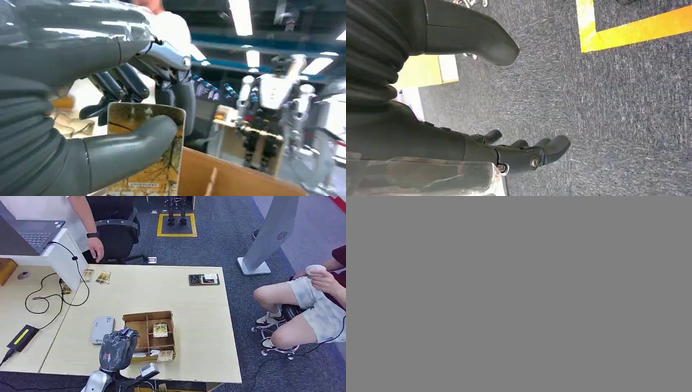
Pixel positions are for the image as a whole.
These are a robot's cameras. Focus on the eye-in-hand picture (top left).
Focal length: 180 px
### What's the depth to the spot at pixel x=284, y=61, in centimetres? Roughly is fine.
Approx. 196 cm.

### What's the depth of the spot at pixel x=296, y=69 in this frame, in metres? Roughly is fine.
Approx. 1.82 m.

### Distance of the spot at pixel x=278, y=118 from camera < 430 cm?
Yep.

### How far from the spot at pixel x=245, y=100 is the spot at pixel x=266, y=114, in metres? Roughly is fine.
Approx. 0.27 m.

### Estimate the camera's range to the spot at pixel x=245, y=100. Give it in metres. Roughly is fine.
Approx. 2.01 m.

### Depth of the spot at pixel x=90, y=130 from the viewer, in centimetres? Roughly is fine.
Approx. 62 cm.

